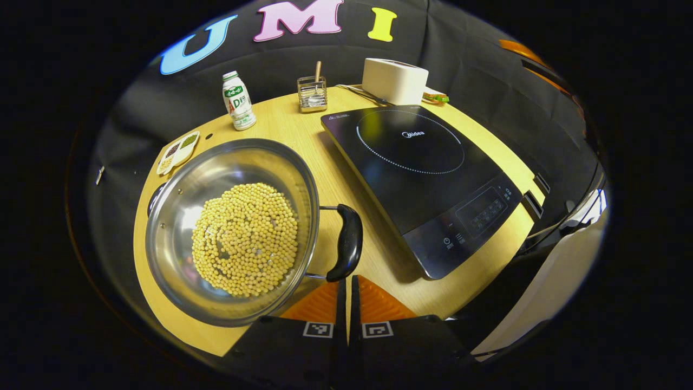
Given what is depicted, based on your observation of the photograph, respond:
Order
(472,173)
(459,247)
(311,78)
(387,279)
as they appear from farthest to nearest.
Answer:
(311,78) > (472,173) > (387,279) > (459,247)

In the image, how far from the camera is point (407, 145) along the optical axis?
0.249m

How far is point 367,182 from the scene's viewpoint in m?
0.211

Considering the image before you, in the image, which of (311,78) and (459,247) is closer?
(459,247)

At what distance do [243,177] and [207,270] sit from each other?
174mm

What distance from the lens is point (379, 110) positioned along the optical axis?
0.314m

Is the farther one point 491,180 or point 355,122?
point 355,122

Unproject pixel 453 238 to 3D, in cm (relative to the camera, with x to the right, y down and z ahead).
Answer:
(12.2, 5.2, 16.6)

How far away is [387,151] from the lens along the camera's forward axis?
9.47 inches

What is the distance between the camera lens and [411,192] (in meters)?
0.201

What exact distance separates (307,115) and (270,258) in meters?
0.405

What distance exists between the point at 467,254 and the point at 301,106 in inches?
19.73

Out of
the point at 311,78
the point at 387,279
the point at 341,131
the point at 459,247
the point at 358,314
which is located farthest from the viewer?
the point at 311,78

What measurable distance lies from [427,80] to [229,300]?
3.495 feet

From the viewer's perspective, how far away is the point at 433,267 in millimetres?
150

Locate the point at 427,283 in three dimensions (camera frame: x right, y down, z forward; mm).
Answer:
(105, 125, 182)

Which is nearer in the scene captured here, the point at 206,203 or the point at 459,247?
the point at 459,247

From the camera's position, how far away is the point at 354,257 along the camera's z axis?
125 mm

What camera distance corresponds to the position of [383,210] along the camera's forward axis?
19.4cm

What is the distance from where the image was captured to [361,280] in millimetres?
122

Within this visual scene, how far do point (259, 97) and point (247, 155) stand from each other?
0.560 m

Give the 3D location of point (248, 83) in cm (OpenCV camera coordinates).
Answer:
(-39.8, -53.0, 46.3)

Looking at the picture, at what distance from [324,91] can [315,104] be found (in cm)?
4.7
